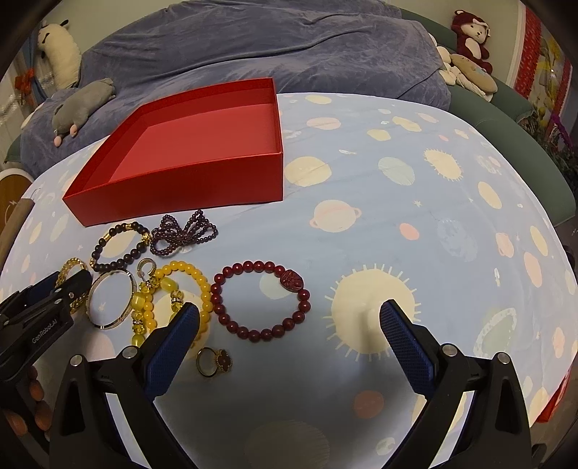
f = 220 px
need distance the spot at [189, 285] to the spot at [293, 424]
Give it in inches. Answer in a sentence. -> The spot at [189, 285] and the spot at [293, 424] are 4.6 in apart.
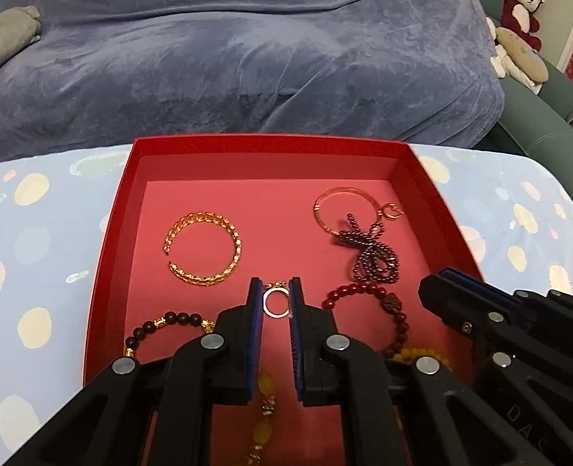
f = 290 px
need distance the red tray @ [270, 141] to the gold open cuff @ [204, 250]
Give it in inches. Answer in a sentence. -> The red tray @ [270, 141] and the gold open cuff @ [204, 250] are 3.9 in apart.
